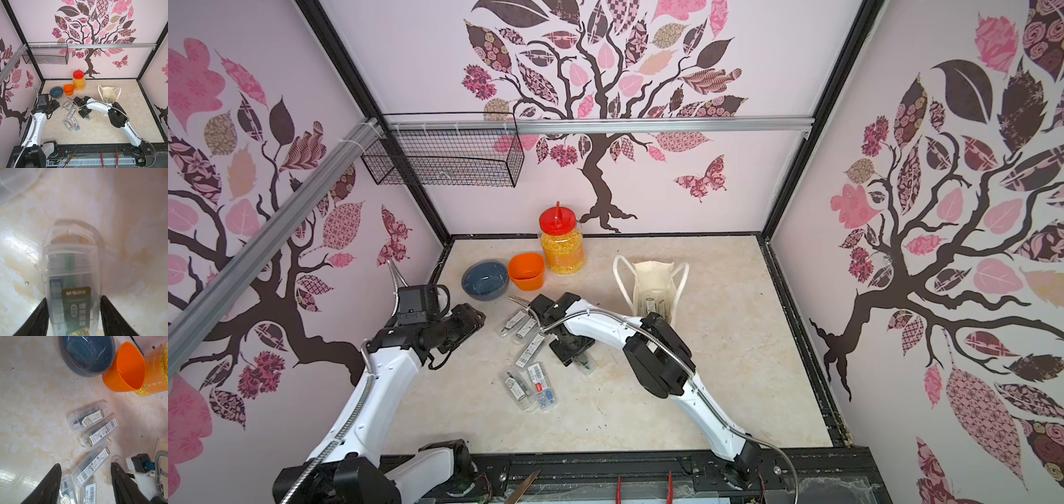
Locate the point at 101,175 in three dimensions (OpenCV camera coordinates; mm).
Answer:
(11, -47, 62)

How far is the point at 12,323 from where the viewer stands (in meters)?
0.09

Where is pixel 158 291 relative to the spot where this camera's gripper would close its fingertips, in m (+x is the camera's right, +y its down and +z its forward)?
(0.087, -0.009, 0.014)

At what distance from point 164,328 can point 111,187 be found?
0.571ft

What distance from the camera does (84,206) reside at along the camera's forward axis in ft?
0.22

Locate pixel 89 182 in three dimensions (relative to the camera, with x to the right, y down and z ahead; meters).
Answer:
(0.004, -0.043, 0.062)

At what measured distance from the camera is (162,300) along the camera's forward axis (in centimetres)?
11.6

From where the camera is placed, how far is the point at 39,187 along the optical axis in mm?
57

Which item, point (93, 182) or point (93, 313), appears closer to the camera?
point (93, 182)

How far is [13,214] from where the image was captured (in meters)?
0.06

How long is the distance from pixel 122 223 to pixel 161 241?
1.59 inches

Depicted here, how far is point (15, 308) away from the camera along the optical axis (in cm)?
8.8

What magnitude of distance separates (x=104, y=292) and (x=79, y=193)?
8.7 cm

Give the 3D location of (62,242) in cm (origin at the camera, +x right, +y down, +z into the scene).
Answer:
(-1.7, -0.7, 7.2)

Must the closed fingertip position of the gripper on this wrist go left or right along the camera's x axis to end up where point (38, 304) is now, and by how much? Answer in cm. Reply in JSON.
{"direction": "left", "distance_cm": 3.7}

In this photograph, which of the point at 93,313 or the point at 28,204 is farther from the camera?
the point at 93,313

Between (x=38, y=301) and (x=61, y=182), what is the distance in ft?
0.32

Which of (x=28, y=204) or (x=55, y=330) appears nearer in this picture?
(x=28, y=204)

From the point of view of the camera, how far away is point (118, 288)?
0.327 feet

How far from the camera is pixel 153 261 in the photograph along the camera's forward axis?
0.310ft

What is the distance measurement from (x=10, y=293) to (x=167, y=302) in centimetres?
16.7

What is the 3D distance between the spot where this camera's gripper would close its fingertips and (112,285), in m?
0.04

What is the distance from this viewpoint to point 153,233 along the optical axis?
3.32 inches

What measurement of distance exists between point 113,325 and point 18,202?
9.9 centimetres

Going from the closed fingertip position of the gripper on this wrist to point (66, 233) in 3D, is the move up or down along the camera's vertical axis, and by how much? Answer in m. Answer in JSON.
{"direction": "up", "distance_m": 0.061}
